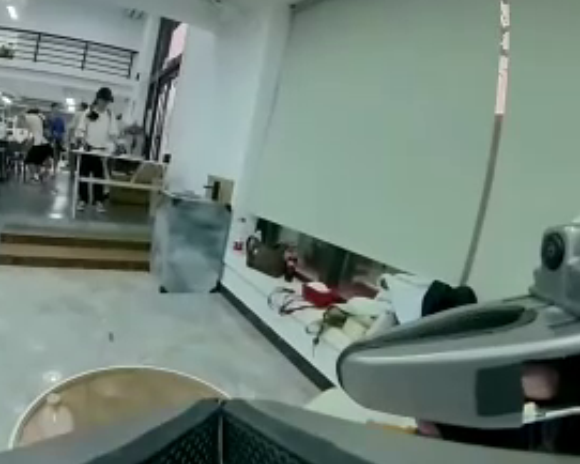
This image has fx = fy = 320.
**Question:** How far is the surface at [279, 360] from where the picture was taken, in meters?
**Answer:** About 1.9 m

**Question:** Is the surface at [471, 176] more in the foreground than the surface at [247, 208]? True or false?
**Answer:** True

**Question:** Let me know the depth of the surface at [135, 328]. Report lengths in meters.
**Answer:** About 1.8 m

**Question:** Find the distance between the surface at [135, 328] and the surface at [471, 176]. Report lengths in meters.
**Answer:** About 2.0 m

